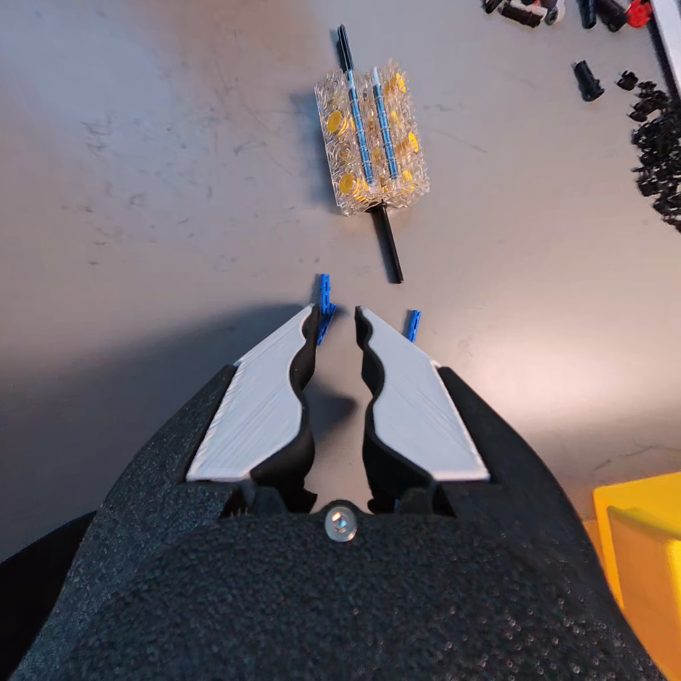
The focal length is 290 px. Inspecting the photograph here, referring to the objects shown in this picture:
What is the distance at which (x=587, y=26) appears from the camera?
0.180m

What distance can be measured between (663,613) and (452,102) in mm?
269

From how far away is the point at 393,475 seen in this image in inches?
2.76

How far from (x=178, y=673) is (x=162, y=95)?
9.05 inches

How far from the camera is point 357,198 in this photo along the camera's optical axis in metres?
0.147

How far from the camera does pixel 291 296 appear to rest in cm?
16.0

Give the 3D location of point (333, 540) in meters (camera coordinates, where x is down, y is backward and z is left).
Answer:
(0.035, -0.051, 0.001)

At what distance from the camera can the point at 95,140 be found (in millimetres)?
155

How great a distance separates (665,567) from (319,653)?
0.527ft

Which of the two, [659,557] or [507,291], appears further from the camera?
[507,291]

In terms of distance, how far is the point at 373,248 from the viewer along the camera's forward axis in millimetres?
165

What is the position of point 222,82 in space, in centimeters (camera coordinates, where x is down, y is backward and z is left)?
(-14.6, -16.2, 6.7)

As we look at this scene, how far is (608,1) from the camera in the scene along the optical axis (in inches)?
6.95

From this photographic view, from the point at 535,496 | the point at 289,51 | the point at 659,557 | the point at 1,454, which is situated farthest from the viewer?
the point at 289,51

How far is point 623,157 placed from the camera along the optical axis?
18.0cm

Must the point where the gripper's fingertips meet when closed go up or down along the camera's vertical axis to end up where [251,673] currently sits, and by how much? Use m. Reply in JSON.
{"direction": "down", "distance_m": 0.057}

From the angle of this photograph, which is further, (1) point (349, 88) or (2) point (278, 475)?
(1) point (349, 88)

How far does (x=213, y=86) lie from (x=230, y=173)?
0.051 meters

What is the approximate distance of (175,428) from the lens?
0.074 meters

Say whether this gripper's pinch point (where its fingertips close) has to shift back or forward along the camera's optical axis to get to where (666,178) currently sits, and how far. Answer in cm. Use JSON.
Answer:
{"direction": "forward", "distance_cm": 2.7}

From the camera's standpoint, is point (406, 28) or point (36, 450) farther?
point (406, 28)

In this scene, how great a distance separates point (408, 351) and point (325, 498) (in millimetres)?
103

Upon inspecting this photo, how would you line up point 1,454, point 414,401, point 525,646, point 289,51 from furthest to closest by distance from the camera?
point 289,51 > point 1,454 > point 414,401 > point 525,646

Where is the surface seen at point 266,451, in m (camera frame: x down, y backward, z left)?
(0.027, -0.068, 0.018)

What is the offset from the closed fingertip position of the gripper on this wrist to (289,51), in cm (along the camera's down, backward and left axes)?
(-15.3, -1.3, 3.0)

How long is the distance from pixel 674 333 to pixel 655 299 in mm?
24

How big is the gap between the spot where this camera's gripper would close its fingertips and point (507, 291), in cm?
10.2
